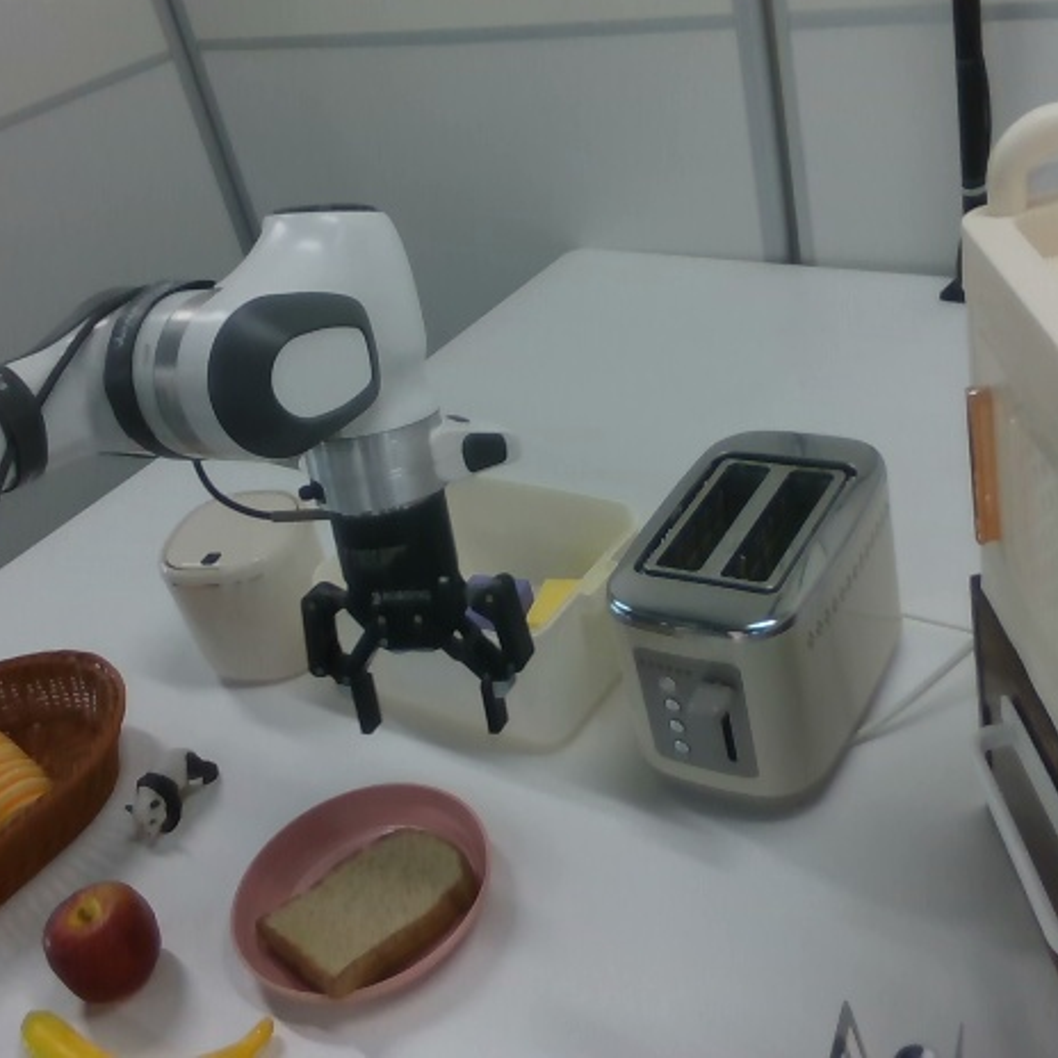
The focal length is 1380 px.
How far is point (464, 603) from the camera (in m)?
0.874
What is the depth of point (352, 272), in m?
0.782
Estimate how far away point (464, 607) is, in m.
0.875
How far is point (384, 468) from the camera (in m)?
0.820
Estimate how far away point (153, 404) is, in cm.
75.3
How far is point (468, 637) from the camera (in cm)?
89.0
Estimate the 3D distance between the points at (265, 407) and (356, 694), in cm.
26.1
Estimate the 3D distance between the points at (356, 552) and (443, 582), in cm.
5.9
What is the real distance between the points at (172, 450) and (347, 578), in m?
0.142
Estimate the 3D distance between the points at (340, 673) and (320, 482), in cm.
14.7
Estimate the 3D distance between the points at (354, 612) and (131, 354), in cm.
22.9
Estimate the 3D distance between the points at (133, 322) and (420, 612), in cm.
24.9
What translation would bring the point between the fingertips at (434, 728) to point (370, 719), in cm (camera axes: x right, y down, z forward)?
-4.3, -0.5, 0.7
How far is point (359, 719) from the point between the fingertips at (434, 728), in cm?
5.1
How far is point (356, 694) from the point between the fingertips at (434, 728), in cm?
5.6
